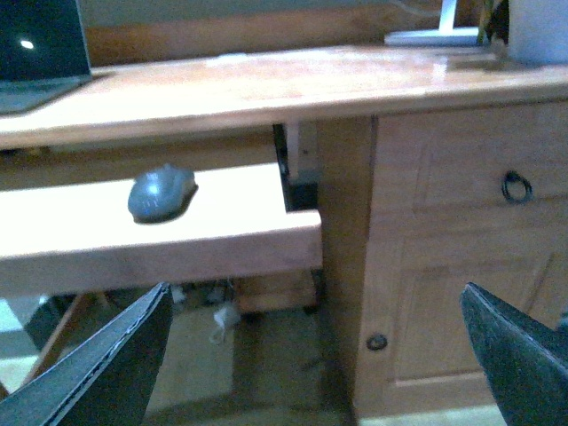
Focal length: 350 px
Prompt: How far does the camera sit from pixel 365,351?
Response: Close to 68.2 centimeters.

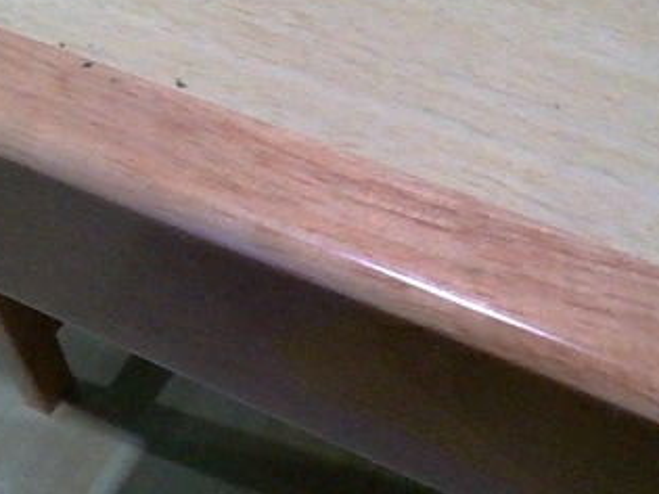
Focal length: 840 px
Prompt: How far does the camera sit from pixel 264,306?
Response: Close to 11.3 centimeters.

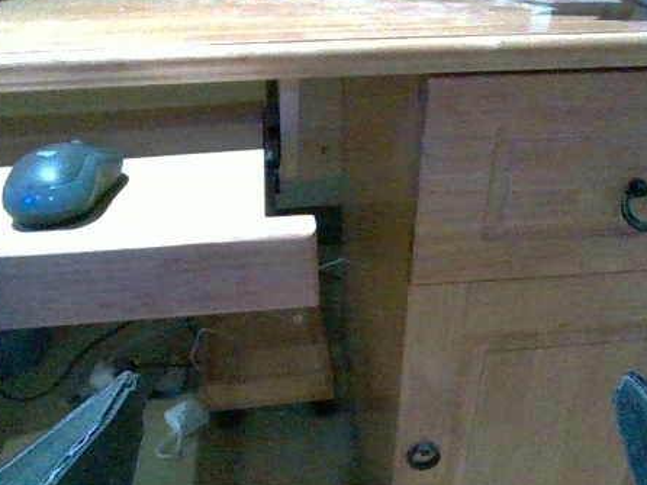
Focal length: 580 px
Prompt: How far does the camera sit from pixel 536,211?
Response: Close to 51.1 centimeters.

